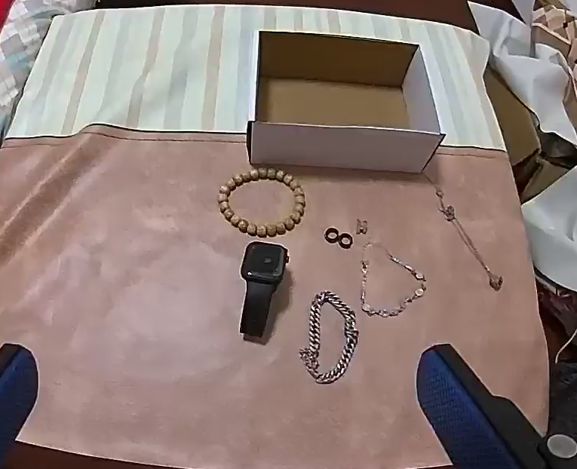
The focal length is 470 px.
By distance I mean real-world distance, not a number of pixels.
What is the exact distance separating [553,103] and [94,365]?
978 millimetres

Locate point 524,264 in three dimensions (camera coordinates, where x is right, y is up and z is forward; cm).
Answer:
(24.8, -3.3, 43.9)

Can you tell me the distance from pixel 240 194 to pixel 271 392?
187 mm

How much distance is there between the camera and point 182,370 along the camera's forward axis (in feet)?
1.211

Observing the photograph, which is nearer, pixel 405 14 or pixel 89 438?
pixel 89 438

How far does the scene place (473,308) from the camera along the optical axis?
415 mm

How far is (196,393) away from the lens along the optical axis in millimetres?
362

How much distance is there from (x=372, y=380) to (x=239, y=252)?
16.4 centimetres

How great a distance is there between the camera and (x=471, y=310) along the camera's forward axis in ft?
1.359

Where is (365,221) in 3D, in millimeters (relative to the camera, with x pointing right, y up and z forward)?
(74, 12, 439)

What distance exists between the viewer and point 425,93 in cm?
43.7

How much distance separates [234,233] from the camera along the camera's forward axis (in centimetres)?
42.3

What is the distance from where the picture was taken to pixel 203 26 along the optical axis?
1.728 feet

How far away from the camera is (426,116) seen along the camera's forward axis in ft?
1.447

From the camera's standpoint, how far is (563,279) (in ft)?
2.493

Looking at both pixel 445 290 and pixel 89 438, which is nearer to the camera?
pixel 89 438

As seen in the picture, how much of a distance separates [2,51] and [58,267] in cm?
28.9

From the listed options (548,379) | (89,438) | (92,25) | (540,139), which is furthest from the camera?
(540,139)

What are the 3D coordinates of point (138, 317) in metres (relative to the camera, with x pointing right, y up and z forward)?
(-0.129, -0.073, 0.383)

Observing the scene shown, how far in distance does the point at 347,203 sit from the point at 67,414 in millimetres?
321

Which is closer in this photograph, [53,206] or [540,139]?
[53,206]

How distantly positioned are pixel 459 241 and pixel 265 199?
198mm

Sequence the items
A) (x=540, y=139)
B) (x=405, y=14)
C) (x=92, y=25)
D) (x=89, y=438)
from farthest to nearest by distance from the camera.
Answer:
(x=405, y=14) > (x=540, y=139) > (x=92, y=25) > (x=89, y=438)
